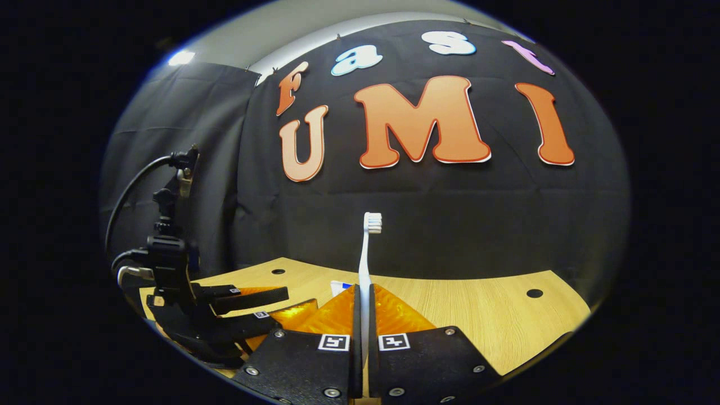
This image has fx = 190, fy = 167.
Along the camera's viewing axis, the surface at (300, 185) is 68.9cm out.
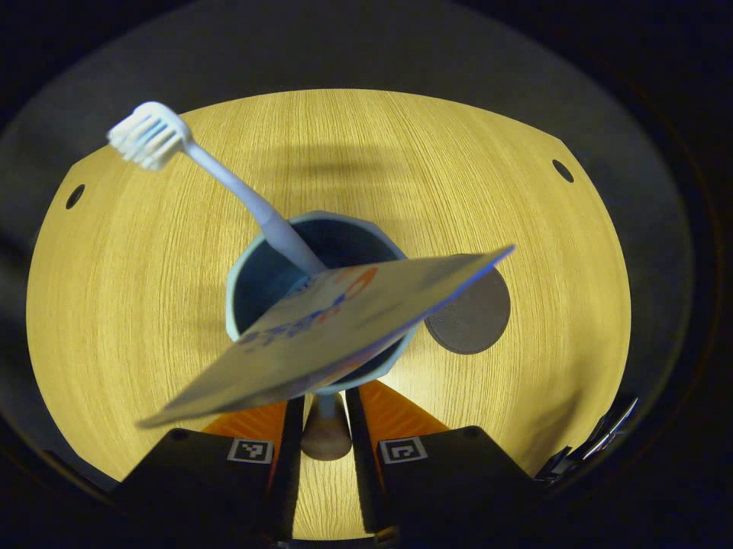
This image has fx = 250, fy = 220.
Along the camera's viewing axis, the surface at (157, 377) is 13.8cm out.
